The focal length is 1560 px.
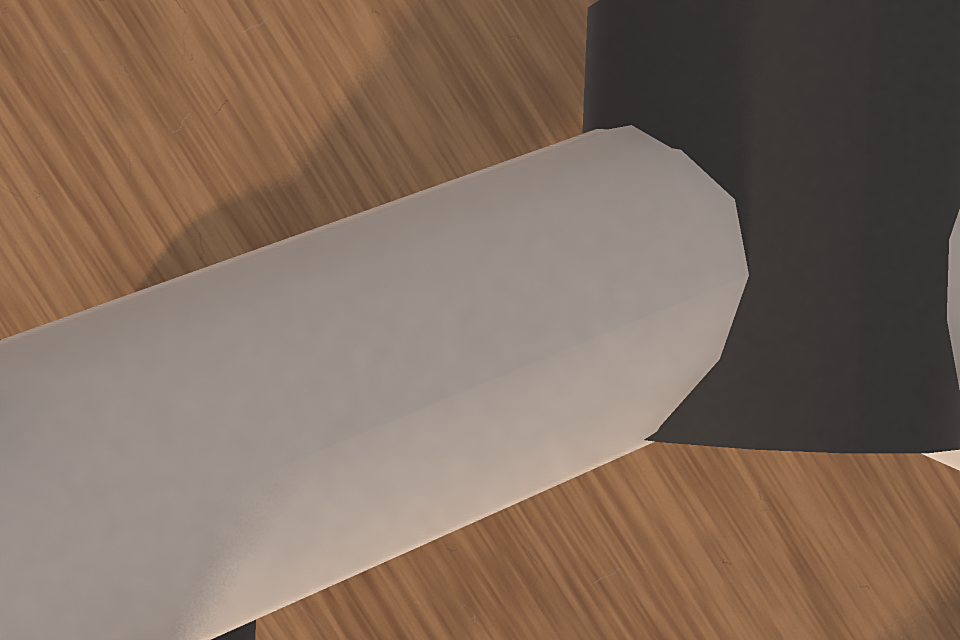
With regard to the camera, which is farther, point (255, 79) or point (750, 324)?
point (255, 79)

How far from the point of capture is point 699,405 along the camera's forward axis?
1.125 feet

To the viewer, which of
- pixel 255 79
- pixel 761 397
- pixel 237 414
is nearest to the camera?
pixel 237 414

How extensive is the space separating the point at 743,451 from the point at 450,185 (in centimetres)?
35.5

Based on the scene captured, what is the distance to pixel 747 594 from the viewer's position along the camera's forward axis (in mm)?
671

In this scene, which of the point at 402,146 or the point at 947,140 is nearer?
the point at 947,140

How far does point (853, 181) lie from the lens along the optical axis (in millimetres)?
337

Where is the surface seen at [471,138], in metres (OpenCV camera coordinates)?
(-0.004, -0.078, 0.669)

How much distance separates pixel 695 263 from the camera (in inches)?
13.17

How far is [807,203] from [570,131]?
1.111 feet

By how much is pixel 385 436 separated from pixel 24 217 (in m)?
0.409

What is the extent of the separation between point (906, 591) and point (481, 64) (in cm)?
29.2

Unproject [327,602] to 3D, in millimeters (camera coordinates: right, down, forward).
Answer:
(-66, 122, 671)

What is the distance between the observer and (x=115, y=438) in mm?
290

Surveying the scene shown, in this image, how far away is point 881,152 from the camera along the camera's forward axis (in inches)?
13.34

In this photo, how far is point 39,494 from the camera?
284 millimetres

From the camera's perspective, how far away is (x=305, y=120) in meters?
0.669

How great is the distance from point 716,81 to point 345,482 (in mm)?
121

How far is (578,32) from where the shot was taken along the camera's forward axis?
669mm

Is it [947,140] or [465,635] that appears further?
[465,635]

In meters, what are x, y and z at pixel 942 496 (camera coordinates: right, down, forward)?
(0.199, 0.076, 0.671)

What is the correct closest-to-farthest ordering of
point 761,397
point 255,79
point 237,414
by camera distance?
point 237,414 < point 761,397 < point 255,79

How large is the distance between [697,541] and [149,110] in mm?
300
